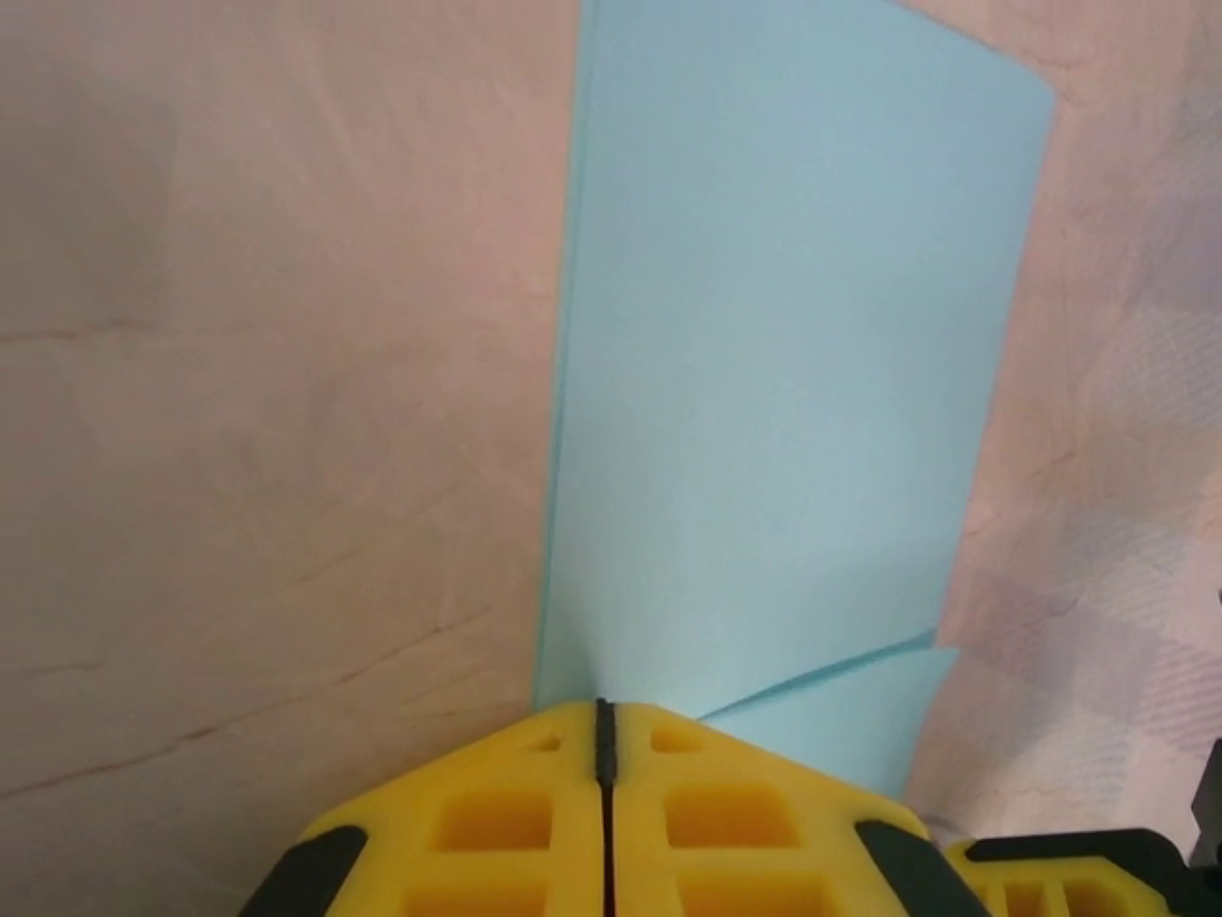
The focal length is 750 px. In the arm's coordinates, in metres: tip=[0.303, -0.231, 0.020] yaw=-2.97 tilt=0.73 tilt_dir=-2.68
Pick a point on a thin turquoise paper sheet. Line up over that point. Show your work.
Thin turquoise paper sheet: pixel (804, 176)
Spot straight below the gripper: (592, 735)
Gap right in the image ~ 0.033 m
Gap up in the image ~ 0.068 m
Image right, in the arm's axes = (cos(yaw), sin(yaw)) = (cos(-2.97), sin(-2.97)) = (-0.985, -0.171)
Image up, in the arm's axes = (-sin(yaw), cos(yaw)) = (0.171, -0.985)
Move = gap right * image right + gap up * image up = 0.033 * (-0.985, -0.171) + 0.068 * (0.171, -0.985) = (-0.021, -0.073) m
Target = tip + move = (0.303, -0.231) + (-0.021, -0.073) = (0.282, -0.304) m
Distance to move = sqrt((-0.021)**2 + (-0.073)**2) = 0.076 m
Lined up before the move (within 0.02 m)? 0.076 >= 0.02, so no
